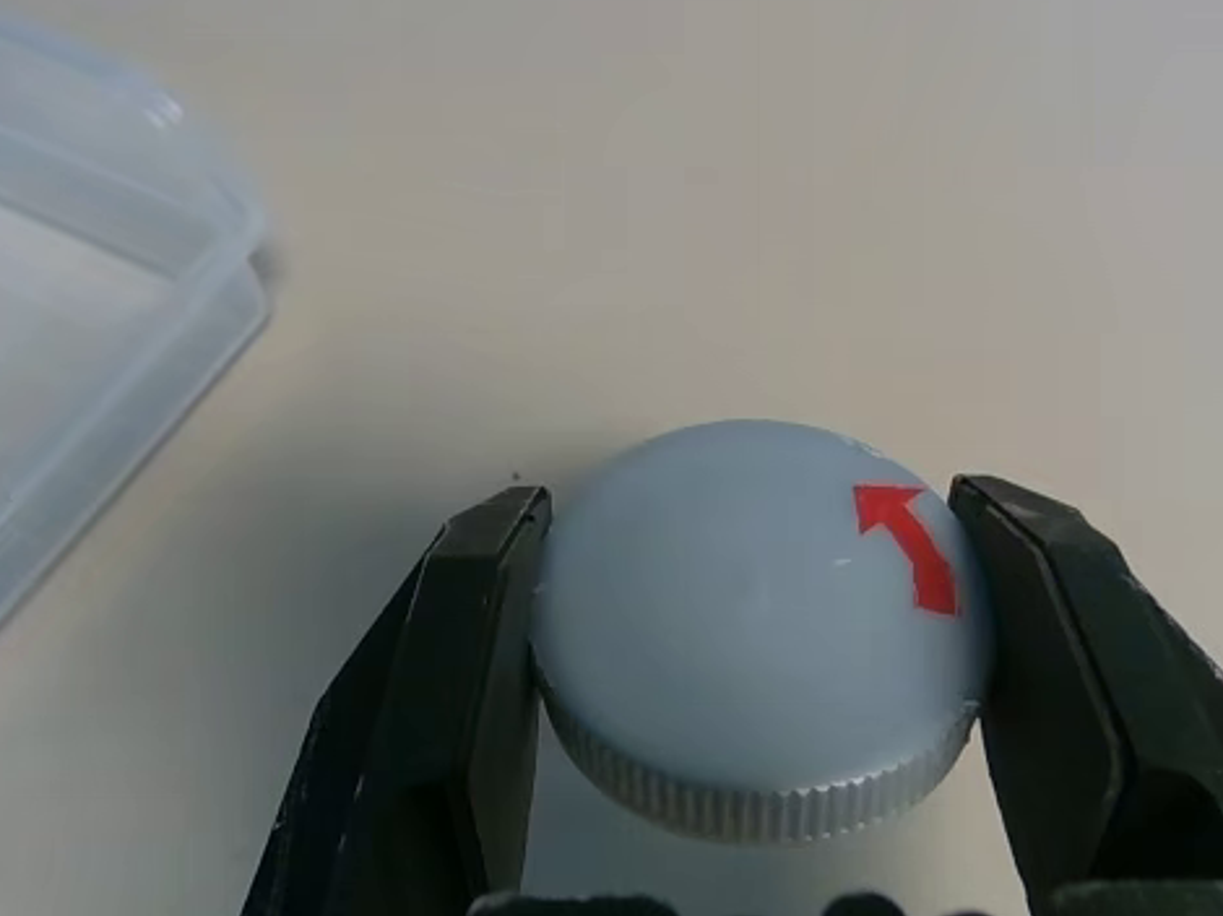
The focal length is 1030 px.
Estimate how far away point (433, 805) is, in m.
0.077
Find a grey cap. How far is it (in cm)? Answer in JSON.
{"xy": [763, 628], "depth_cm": 10.3}
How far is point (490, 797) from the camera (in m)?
0.084
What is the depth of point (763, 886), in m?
0.141
